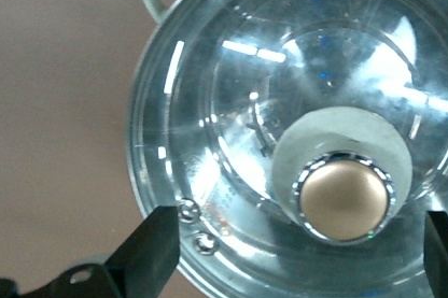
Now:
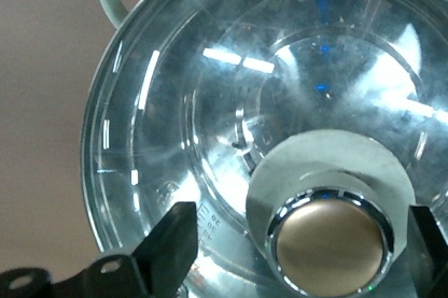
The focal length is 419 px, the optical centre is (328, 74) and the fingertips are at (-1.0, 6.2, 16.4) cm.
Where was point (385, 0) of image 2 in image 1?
out of view
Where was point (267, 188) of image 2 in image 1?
[290, 155]
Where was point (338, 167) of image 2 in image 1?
[349, 137]
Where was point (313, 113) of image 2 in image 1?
[319, 97]
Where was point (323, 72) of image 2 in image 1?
[328, 61]
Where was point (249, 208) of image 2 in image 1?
[274, 171]
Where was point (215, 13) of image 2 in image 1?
[234, 10]
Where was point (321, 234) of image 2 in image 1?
[337, 189]
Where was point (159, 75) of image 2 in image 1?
[185, 64]
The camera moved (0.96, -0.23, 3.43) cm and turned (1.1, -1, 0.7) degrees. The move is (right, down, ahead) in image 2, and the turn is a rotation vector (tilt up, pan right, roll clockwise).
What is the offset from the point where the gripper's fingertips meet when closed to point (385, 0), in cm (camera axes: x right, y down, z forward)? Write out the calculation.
In image 1: out of view, so can't triangulate
Depth ≈ 26.2 cm
Right of the camera = (x - centre x) × depth / focal length = (385 - 328) × 26.2 / 419 = 3.6 cm
Down from the camera = (y - centre y) × depth / focal length = (0 - 74) × 26.2 / 419 = -4.6 cm
Offset = (right, down, depth) - fingertips = (3.6, -4.6, 26.2) - (-1.0, 6.2, 16.4) = (4.6, -10.8, 9.8) cm
Between the fingers? no
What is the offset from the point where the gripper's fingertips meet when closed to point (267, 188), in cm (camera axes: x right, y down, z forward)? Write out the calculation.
In image 1: (290, 155)
Lens distortion: small
Corrected for the turn = (290, 155) rotated by (-1.1, 1, -0.7) degrees = (298, 164)
Disparity in x = 298 - 267 = 31 px
Pixels from centre = 298 - 328 = -30 px
Depth = (focal length × move right - pixels from centre × move ahead) / disparity = (419 × 0.96 - (-30) × 3.43) / 31 = (402.24 - (-102.9)) / 31 = 505.14 / 31 = 16.3 cm
Right of the camera = (x - centre x) × depth / focal length = (267 - 328) × 16.3 / 419 = -2.4 cm
Down from the camera = (y - centre y) × depth / focal length = (188 - 74) × 16.3 / 419 = 4.4 cm
Offset = (right, down, depth) - fingertips = (-2.4, 4.4, 16.3) - (-1.0, 6.2, 16.4) = (-1.4, -1.8, -0.1) cm
Between the fingers? maybe
